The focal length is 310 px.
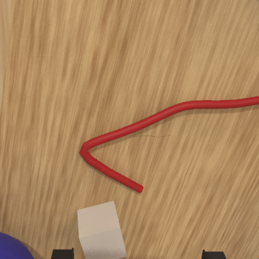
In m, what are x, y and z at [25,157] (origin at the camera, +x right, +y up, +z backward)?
(-0.058, -0.016, -0.169)

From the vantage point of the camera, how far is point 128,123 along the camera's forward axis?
0.567ft

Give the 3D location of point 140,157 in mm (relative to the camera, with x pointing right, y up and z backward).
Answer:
(7, -17, -184)

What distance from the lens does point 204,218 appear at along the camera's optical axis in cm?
21.7

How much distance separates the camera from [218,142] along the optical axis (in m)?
0.191

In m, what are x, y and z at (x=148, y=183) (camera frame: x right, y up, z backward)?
(0.012, -0.034, -0.194)

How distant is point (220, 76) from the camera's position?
0.172 meters

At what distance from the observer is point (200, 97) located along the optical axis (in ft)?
0.574

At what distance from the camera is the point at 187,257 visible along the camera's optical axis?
230 mm

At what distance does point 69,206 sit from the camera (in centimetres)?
19.0

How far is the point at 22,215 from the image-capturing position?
18.6 cm

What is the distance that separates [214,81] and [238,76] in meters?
0.014

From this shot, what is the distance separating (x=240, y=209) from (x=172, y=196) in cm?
5.5

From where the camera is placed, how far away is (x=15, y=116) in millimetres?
158
